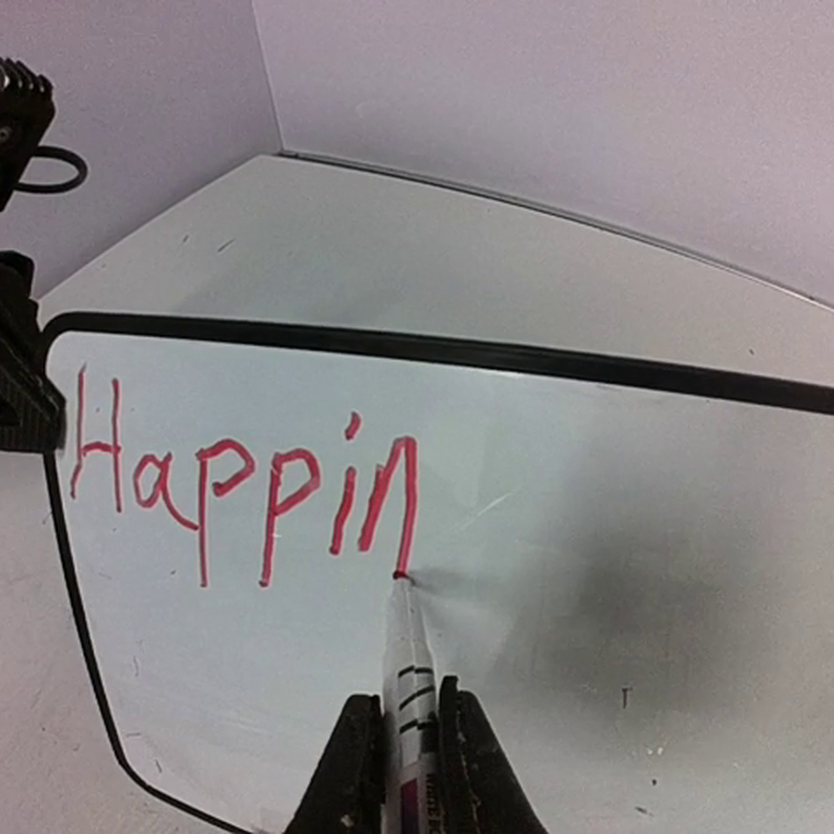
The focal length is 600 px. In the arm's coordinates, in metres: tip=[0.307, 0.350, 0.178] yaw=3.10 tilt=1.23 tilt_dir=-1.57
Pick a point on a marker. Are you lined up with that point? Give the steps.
Marker: pixel (414, 812)
Going straight down, the gripper lands at: (456, 819)
Offset right in the image: about 0.002 m
Offset up in the image: about -0.019 m
Image right, in the arm's axes = (cos(yaw), sin(yaw)) = (cos(3.10), sin(3.10)) = (-0.999, 0.042)
Image up, in the arm's axes = (-sin(yaw), cos(yaw)) = (-0.042, -0.999)
Move = offset right * image right + offset up * image up = 0.002 * (-0.999, 0.042) + (-0.019) * (-0.042, -0.999) = (-0.001, 0.019) m
New position = tip + move = (0.307, 0.350) + (-0.001, 0.019) = (0.306, 0.369) m
Distance to move = sqrt((-0.001)^2 + 0.019^2) = 0.019 m
Lined up (within 0.02 m)? 0.019 < 0.02, so yes
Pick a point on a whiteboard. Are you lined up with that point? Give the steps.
Whiteboard: pixel (701, 600)
Going straight down, the gripper lands at: (456, 819)
Offset right in the image: about 0.063 m
Offset up in the image: about 0.027 m
Image right, in the arm's axes = (cos(yaw), sin(yaw)) = (cos(3.10), sin(3.10)) = (-0.999, 0.042)
Image up, in the arm's axes = (-sin(yaw), cos(yaw)) = (-0.042, -0.999)
Move = offset right * image right + offset up * image up = 0.063 * (-0.999, 0.042) + 0.027 * (-0.042, -0.999) = (-0.064, -0.024) m
New position = tip + move = (0.307, 0.350) + (-0.064, -0.024) = (0.243, 0.326) m
Distance to move = sqrt((-0.064)^2 + (-0.024)^2) = 0.068 m
Lined up (within 0.02 m)? 0.068 >= 0.02, so no
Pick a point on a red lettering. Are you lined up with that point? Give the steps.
Red lettering: pixel (275, 508)
Going straight down, the gripper lands at: (456, 819)
Offset right in the image: about -0.039 m
Offset up in the image: about 0.060 m
Image right, in the arm's axes = (cos(yaw), sin(yaw)) = (cos(3.10), sin(3.10)) = (-0.999, 0.042)
Image up, in the arm's axes = (-sin(yaw), cos(yaw)) = (-0.042, -0.999)
Move = offset right * image right + offset up * image up = -0.039 * (-0.999, 0.042) + 0.060 * (-0.042, -0.999) = (0.036, -0.062) m
New position = tip + move = (0.307, 0.350) + (0.036, -0.062) = (0.343, 0.288) m
Distance to move = sqrt(0.036^2 + (-0.062)^2) = 0.072 m
Lined up (within 0.02 m)? 0.072 >= 0.02, so no
